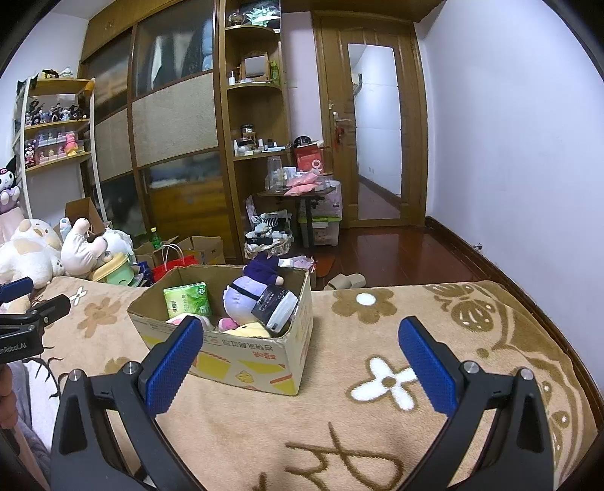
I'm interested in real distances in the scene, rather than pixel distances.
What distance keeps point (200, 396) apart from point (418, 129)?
214.0 cm

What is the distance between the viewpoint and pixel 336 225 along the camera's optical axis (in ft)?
5.196

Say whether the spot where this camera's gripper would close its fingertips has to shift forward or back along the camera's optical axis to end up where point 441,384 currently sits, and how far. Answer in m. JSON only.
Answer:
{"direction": "back", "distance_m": 0.069}

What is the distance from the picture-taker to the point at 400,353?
0.288 meters

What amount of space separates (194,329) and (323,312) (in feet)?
1.064

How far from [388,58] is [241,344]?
7.274ft

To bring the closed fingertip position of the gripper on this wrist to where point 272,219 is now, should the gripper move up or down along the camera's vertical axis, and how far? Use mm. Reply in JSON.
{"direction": "up", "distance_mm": 226}

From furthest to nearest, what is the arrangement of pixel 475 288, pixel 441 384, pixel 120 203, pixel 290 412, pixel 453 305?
pixel 120 203 > pixel 475 288 > pixel 453 305 > pixel 290 412 > pixel 441 384

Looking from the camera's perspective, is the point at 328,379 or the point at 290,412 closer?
the point at 290,412

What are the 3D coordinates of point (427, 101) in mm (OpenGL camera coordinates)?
(1084, 1285, -1476)

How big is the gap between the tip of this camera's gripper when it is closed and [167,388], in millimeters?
83

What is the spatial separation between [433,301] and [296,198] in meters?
0.959

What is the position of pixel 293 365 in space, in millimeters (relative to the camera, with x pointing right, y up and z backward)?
(-8, -128, -239)

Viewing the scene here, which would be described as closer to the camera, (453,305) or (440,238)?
(453,305)

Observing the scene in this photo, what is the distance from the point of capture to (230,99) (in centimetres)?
109.1

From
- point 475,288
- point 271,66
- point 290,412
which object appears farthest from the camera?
point 271,66

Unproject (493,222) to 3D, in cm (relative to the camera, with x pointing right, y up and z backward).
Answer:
(116.7, 17.1, -105.0)

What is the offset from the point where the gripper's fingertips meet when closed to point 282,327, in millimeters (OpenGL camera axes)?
(-21, -46, -113)

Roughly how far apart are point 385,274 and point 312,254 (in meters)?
0.505

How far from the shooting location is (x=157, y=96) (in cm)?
101.2

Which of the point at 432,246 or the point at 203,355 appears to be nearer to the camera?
the point at 203,355

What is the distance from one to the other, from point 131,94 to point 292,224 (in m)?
1.524

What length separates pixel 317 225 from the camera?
5.098ft

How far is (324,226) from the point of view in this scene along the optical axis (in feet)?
5.146

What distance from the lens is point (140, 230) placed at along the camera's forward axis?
4.938ft

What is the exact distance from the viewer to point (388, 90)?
1499 millimetres

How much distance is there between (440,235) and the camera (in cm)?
172.3
